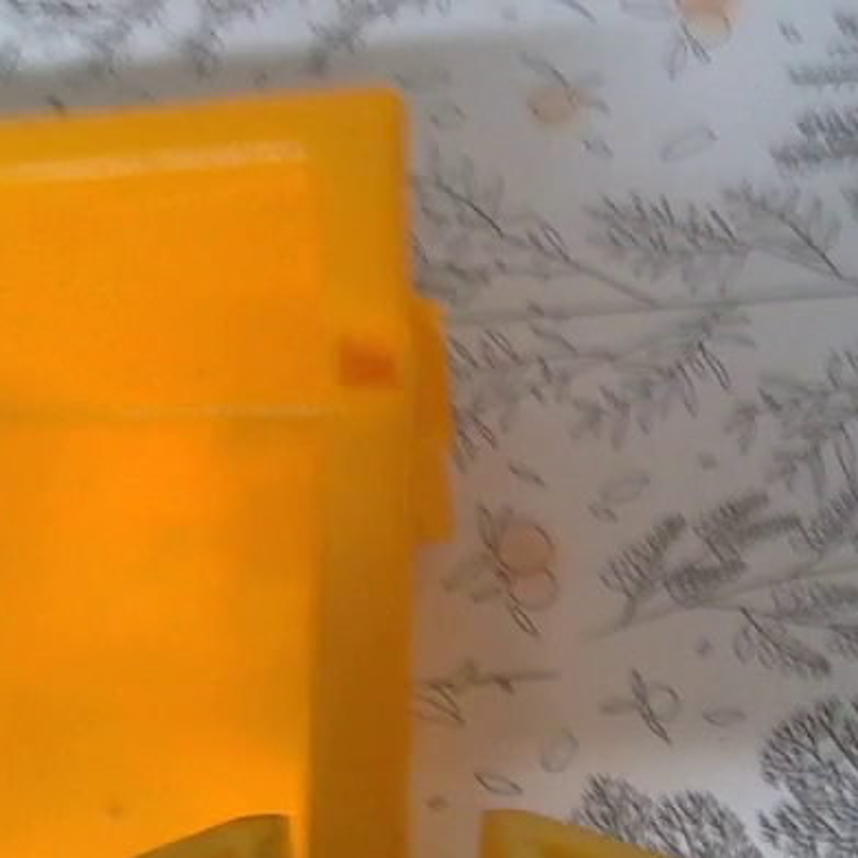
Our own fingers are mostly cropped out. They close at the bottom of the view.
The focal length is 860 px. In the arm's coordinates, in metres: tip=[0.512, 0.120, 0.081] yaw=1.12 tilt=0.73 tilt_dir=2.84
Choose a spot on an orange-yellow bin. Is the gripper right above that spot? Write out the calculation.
Orange-yellow bin: at (58, 411)
Spot straight below the gripper: (385, 852)
Offset right in the image ≈ -0.070 m
Offset up in the image ≈ 0.077 m
Image right, in the arm's axes = (cos(yaw), sin(yaw)) = (cos(1.12), sin(1.12)) = (0.436, 0.900)
Image up, in the arm's axes = (-sin(yaw), cos(yaw)) = (-0.900, 0.436)
Move = offset right · image right + offset up · image up = -0.070 · (0.436, 0.900) + 0.077 · (-0.900, 0.436) = (-0.100, -0.029) m
Target = tip + move = (0.512, 0.120) + (-0.100, -0.029) = (0.412, 0.091) m
Length of the move = √((-0.100)² + (-0.029)²) = 0.104 m
Lined up (within 0.02 m)? 0.104 ≥ 0.02, so no
